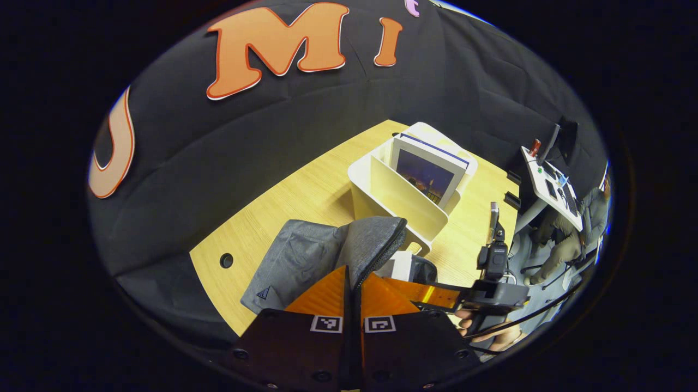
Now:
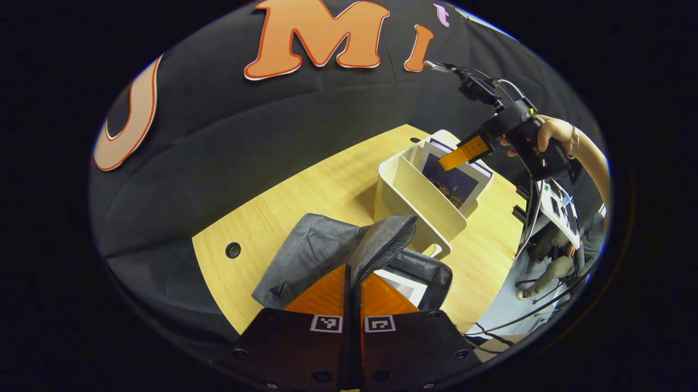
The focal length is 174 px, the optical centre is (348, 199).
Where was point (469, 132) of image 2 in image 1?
[452, 121]
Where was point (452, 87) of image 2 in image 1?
[430, 78]
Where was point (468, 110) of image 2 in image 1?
[450, 99]
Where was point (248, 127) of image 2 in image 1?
[223, 144]
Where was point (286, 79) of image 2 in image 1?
[249, 94]
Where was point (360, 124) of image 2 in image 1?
[335, 126]
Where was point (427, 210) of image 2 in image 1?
[404, 207]
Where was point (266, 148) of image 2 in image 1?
[243, 161]
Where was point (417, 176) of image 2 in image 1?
[390, 173]
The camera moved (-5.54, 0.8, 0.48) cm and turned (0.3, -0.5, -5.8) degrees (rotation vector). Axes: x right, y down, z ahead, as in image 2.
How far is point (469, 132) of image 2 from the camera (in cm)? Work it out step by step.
Same point in image 1: (452, 121)
Lens distortion: too large to triangulate
Depth by eye ~ 92.9 cm
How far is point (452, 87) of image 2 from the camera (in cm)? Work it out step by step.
Same point in image 1: (430, 78)
Lens distortion: too large to triangulate
Depth by eye ~ 65.5 cm
